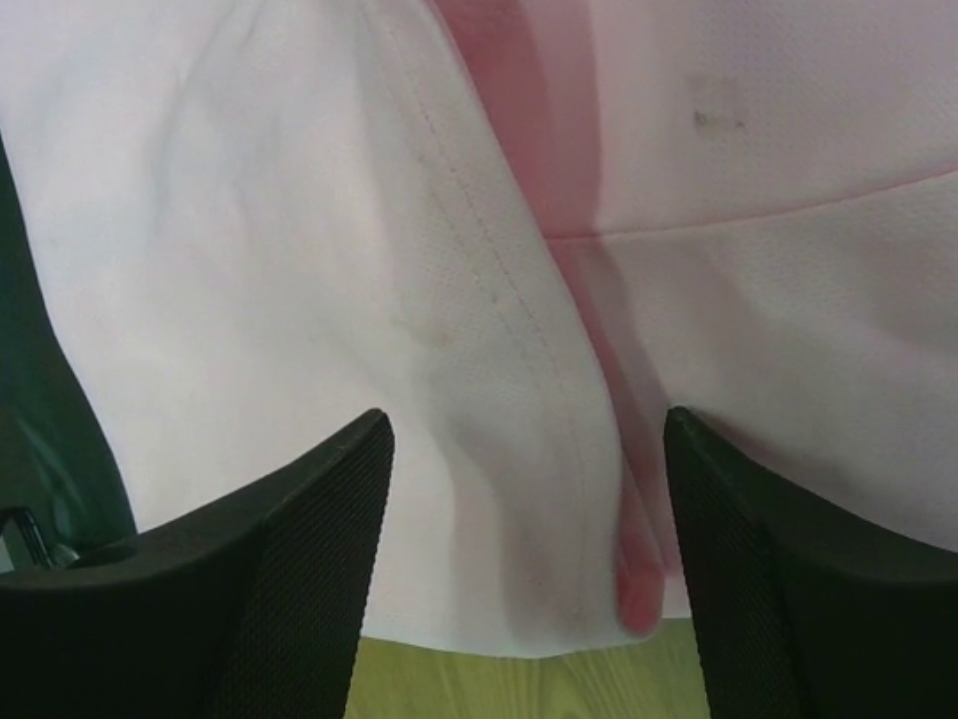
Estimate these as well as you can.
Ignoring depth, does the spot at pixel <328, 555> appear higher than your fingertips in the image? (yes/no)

No.

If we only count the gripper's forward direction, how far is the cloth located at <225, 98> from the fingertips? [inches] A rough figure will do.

3 inches.

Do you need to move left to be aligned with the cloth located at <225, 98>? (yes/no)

Yes.

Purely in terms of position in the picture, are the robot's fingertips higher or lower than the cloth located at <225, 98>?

Lower.

